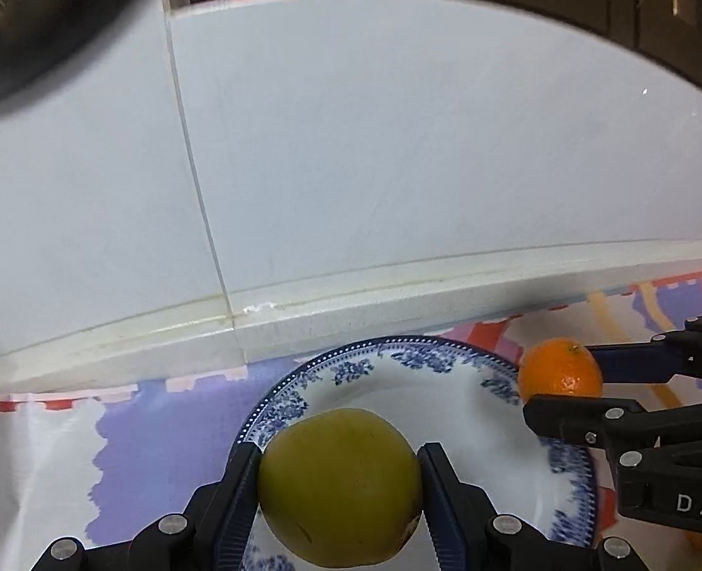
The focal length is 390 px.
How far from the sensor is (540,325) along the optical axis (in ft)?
0.972

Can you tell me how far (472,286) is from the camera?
0.284 meters

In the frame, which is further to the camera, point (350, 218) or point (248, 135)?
point (350, 218)

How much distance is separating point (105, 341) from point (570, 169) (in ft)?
1.229

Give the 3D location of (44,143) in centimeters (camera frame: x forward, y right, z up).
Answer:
(16.0, -17.2, 9.2)

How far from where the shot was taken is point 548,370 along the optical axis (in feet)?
0.471

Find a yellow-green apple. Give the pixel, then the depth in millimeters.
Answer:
(339,489), 84 millimeters

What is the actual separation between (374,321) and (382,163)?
0.112 m

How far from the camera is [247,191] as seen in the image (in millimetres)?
219

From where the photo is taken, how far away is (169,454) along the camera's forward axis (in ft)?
0.697

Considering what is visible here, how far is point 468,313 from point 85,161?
0.289 metres

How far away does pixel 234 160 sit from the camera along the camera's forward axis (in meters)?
0.207

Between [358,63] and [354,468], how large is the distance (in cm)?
20.0

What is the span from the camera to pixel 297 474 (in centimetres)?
8.8

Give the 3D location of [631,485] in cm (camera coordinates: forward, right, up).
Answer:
(7.1, 7.4, -4.7)

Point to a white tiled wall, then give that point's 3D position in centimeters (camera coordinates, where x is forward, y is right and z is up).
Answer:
[407, 177], at (24.0, 3.6, 7.0)

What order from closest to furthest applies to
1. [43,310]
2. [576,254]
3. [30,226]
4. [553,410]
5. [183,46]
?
[553,410], [183,46], [30,226], [43,310], [576,254]

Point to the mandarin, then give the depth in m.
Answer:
(561, 369), 0.139 m

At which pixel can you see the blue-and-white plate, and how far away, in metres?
(520,480), 0.189 metres

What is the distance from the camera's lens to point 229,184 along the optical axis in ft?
0.701

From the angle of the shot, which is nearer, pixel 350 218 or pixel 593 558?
pixel 593 558
